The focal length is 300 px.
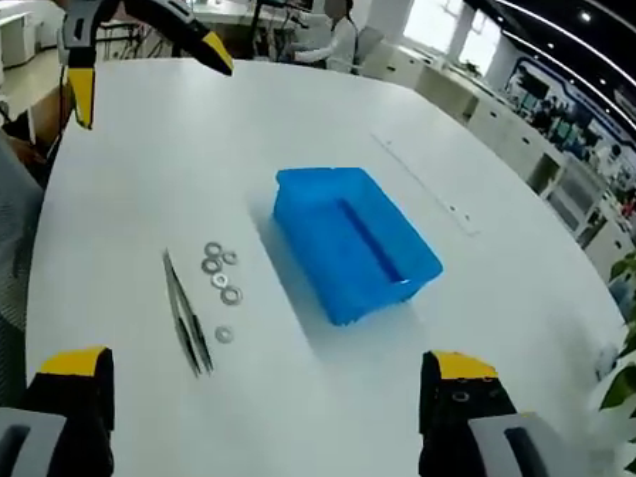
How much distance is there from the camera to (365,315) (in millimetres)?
280

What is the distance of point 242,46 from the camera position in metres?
2.040

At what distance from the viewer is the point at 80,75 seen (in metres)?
0.160

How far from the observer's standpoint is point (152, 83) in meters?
0.496

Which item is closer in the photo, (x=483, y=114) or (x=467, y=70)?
(x=483, y=114)

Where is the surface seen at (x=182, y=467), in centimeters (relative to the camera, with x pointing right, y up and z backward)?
(-8.1, -15.5, -14.0)

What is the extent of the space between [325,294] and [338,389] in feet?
0.279

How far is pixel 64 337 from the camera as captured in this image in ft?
0.528

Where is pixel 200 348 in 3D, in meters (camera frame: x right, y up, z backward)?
(-0.087, -0.086, -0.206)

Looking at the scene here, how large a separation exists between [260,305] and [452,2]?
6.168 metres

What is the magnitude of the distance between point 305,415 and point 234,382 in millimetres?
59

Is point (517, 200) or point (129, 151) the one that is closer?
point (129, 151)

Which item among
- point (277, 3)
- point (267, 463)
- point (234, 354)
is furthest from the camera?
point (277, 3)

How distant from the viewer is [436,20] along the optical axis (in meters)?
4.003

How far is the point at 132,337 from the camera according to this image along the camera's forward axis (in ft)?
0.620

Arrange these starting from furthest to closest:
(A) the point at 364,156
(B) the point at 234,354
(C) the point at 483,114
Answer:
(C) the point at 483,114 → (A) the point at 364,156 → (B) the point at 234,354

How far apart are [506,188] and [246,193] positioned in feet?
2.258

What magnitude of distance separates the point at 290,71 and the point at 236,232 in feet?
2.186

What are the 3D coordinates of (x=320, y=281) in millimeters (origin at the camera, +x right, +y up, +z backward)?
(2, -39, -270)

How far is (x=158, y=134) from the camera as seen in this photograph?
0.376m

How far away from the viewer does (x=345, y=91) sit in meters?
0.771

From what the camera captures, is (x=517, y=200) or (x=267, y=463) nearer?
(x=267, y=463)

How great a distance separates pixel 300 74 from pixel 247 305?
74.3 centimetres
